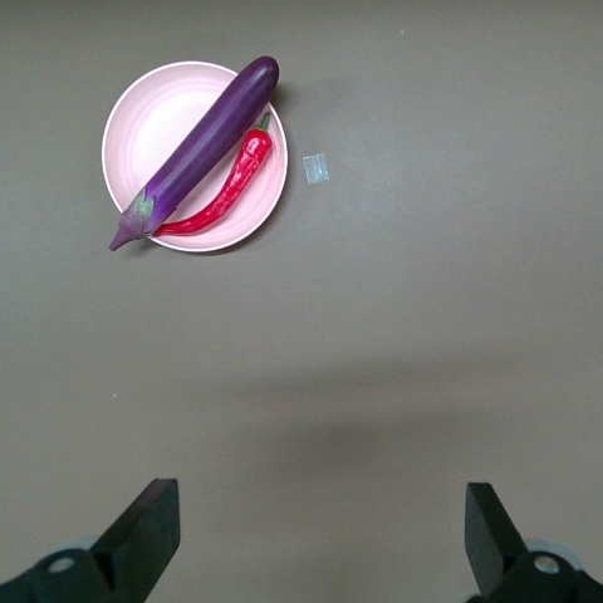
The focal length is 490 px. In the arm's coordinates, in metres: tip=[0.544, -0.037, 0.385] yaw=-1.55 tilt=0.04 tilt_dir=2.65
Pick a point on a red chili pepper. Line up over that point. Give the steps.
Red chili pepper: pixel (258, 143)
Going straight down, the gripper lands at: (353, 319)
Error right in the picture ≈ -0.096 m
Error up in the picture ≈ 0.192 m
Picture right, in the arm's axes = (cos(yaw), sin(yaw)) = (cos(-1.55), sin(-1.55)) = (0.021, -1.000)
Picture up, in the arm's axes = (-sin(yaw), cos(yaw)) = (1.000, 0.021)
Move = error right × picture right + error up × picture up = -0.096 × (0.021, -1.000) + 0.192 × (1.000, 0.021) = (0.190, 0.100) m
Goal = tip + move = (0.544, -0.037) + (0.190, 0.100) = (0.734, 0.063) m
Distance to move = √(0.190² + 0.100²) = 0.215 m
Lined up before the move (within 0.02 m)? 0.215 ≥ 0.02, so no
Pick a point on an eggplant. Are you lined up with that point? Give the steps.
Eggplant: pixel (244, 99)
Going straight down, the gripper lands at: (353, 319)
Error right in the picture ≈ -0.103 m
Error up in the picture ≈ 0.229 m
Picture right, in the arm's axes = (cos(yaw), sin(yaw)) = (cos(-1.55), sin(-1.55)) = (0.021, -1.000)
Picture up, in the arm's axes = (-sin(yaw), cos(yaw)) = (1.000, 0.021)
Move = error right × picture right + error up × picture up = -0.103 × (0.021, -1.000) + 0.229 × (1.000, 0.021) = (0.227, 0.108) m
Goal = tip + move = (0.544, -0.037) + (0.227, 0.108) = (0.771, 0.071) m
Distance to move = √(0.227² + 0.108²) = 0.251 m
Lined up (within 0.02 m)? 0.251 ≥ 0.02, so no
